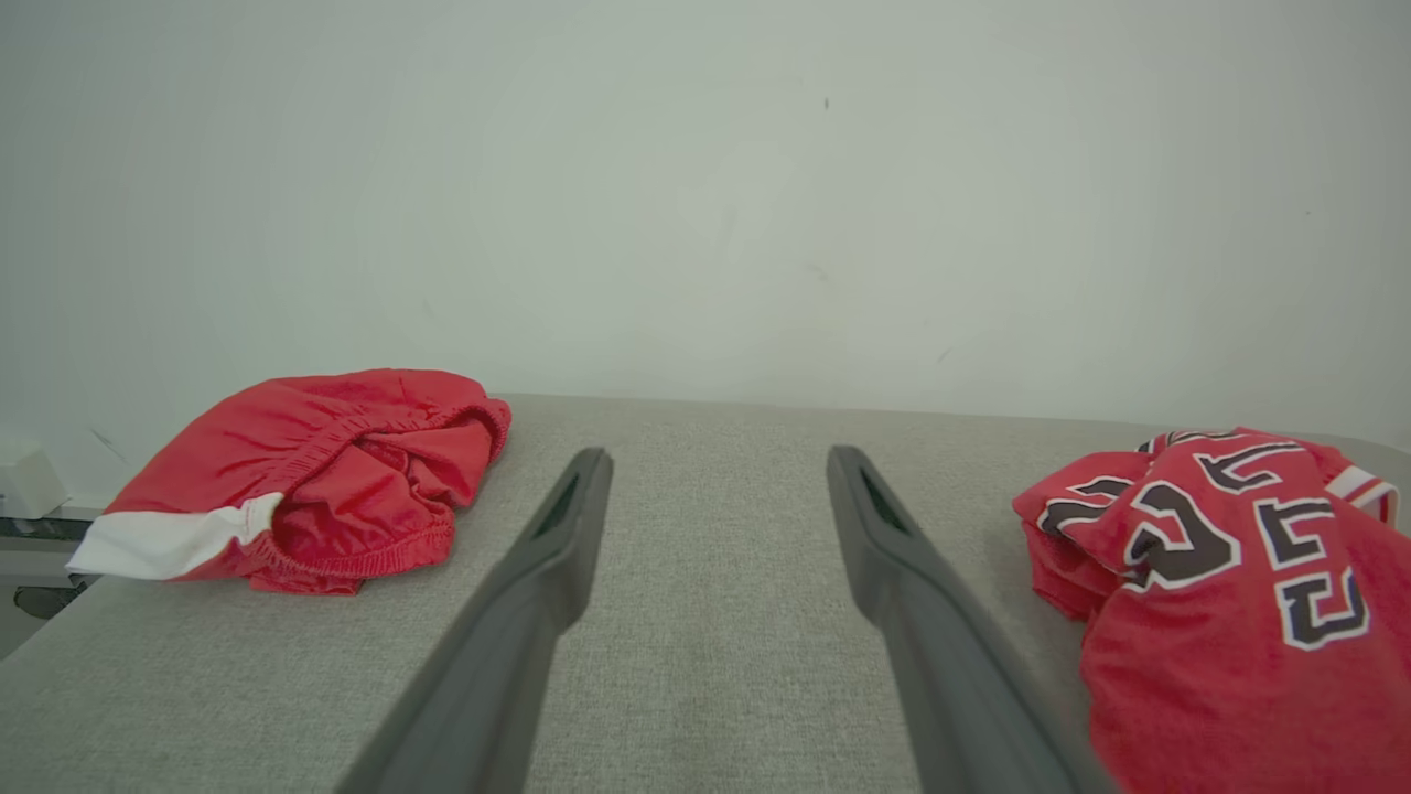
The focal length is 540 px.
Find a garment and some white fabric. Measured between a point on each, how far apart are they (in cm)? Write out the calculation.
Garment: pixel (301, 492), depth: about 25.1 cm
White fabric: pixel (139, 544), depth: about 23.1 cm
Difference in the image plane: about 6.7 cm
Depth difference = 25.1 - 23.1 = 2.0 cm
Total distance = sqrt(difference in the image plane^2 + depth difference^2) = sqrt(6.7^2 + 2.0^2) = 7.0 cm
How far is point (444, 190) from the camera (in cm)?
55.0
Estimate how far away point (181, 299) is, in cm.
59.0
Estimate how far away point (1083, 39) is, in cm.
50.5
